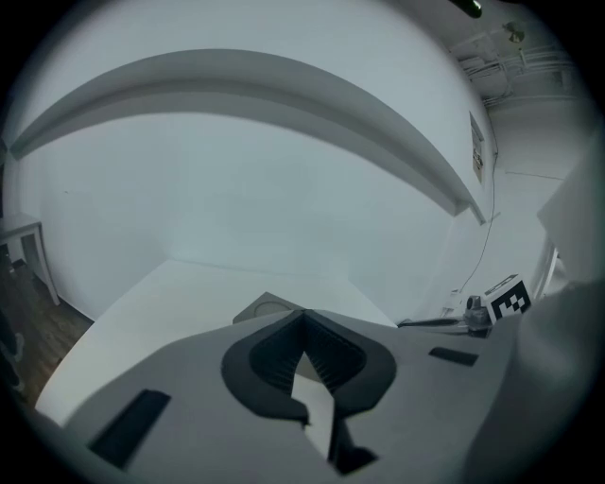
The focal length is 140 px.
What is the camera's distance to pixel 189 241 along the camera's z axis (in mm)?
469

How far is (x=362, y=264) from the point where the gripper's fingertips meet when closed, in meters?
0.662

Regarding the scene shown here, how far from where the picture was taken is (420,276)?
0.910 m

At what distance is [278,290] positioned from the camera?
18.69 inches

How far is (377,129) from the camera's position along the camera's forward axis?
51.9 cm

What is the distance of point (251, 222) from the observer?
51.3 cm

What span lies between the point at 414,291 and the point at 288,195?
1.199 m

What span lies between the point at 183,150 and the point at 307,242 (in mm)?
601

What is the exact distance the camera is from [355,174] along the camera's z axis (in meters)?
0.561

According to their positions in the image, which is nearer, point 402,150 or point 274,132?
point 274,132

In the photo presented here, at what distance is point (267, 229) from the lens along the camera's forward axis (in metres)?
0.534

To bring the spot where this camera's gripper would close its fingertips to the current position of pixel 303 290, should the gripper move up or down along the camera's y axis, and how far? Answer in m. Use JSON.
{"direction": "down", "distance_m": 0.127}

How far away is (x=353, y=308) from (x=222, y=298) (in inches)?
16.98

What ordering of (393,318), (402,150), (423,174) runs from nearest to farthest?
1. (402,150)
2. (423,174)
3. (393,318)

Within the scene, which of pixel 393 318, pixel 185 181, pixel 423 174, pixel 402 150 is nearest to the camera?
pixel 185 181

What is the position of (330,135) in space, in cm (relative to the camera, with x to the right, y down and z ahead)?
(11.1, -42.9, 49.2)

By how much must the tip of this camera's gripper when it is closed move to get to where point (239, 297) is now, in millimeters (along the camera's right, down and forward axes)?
(-199, 115, 286)

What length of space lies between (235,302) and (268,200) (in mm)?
359

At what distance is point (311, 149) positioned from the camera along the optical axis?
0.492 metres

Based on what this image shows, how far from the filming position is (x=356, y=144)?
527mm

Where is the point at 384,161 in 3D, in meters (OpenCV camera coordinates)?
(0.393, -0.390, 0.581)

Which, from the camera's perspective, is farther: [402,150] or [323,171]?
[402,150]

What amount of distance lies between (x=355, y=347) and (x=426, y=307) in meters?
1.653

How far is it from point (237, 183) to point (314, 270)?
0.473m

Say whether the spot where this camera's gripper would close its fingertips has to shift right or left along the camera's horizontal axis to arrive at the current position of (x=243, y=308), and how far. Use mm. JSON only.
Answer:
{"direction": "left", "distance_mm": 173}

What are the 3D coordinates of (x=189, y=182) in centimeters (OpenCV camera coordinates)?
(-40.9, -21.3, 41.5)

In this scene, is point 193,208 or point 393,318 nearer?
point 193,208
